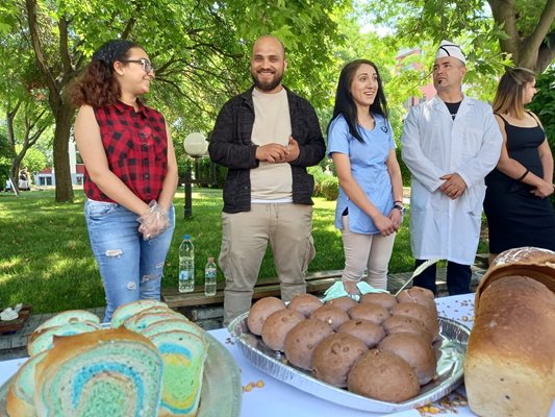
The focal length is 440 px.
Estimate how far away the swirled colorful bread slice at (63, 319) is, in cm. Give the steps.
Endpoints: (35, 329), (99, 323)
Real size ≈ 12.8 cm
Size in the image = √((99 − 35)² + (329 − 323)²) = 64 px
Depth = focal length × real size / size in the image = 440 × 12.8 / 64 = 88.0 cm
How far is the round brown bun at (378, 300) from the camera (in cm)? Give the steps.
Endpoints: (363, 295), (395, 304)
Real size ≈ 9.2 cm
Size in the image = √((395 − 363)² + (304 − 295)²) = 33 px
Depth = focal length × real size / size in the image = 440 × 9.2 / 33 = 122.7 cm
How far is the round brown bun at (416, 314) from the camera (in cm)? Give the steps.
Endpoints: (392, 307), (437, 336)
Real size ≈ 13.7 cm
Size in the image = √((437 − 392)² + (336 − 307)²) = 54 px
Depth = focal length × real size / size in the image = 440 × 13.7 / 54 = 111.6 cm
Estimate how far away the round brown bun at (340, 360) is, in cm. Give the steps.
Endpoints: (350, 334), (322, 381)
Real size ≈ 11.2 cm
Size in the image = √((350 − 322)² + (381 − 334)²) = 55 px
Depth = focal length × real size / size in the image = 440 × 11.2 / 55 = 89.6 cm
